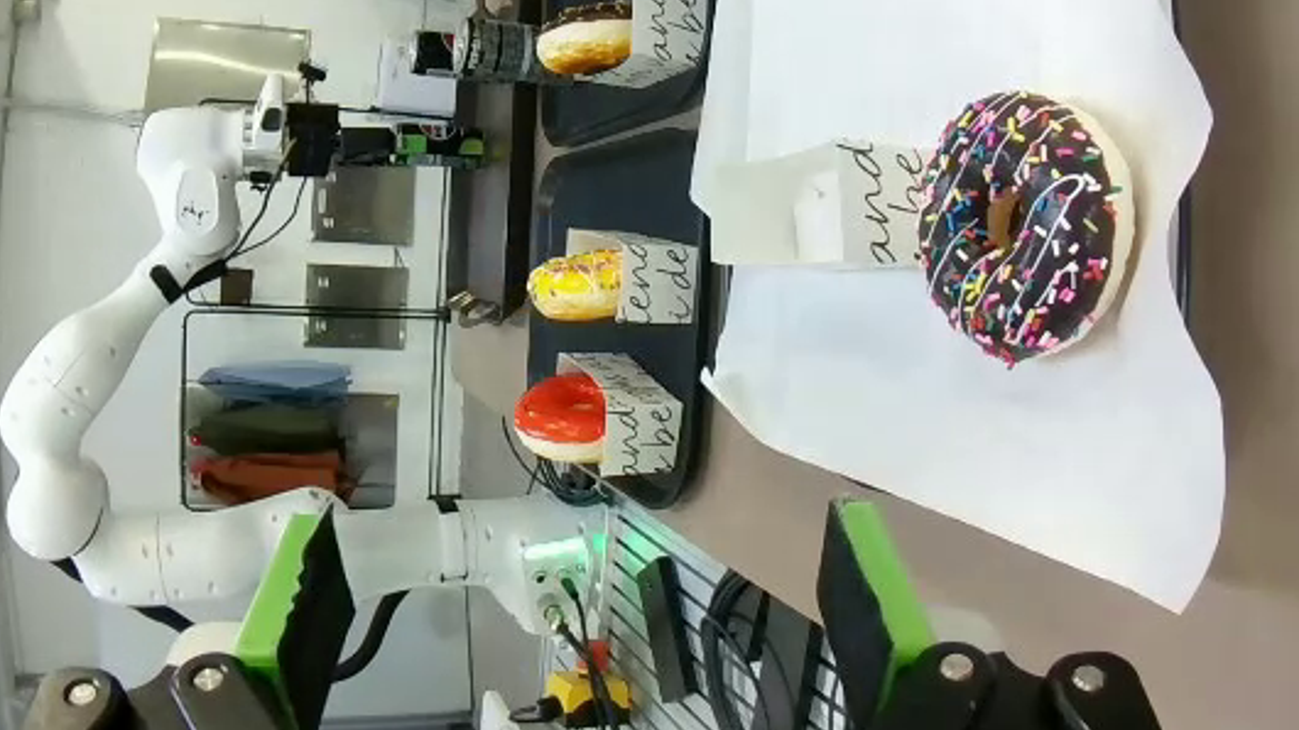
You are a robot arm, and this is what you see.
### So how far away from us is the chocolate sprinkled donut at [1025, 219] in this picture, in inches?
Roughly 10.4 in

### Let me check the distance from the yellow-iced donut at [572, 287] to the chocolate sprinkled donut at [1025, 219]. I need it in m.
Roughly 0.330 m

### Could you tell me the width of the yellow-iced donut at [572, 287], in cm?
Roughly 4.1 cm

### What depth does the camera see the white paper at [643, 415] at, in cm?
Roughly 56.0 cm

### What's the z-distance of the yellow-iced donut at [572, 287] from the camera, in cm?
Roughly 55.9 cm

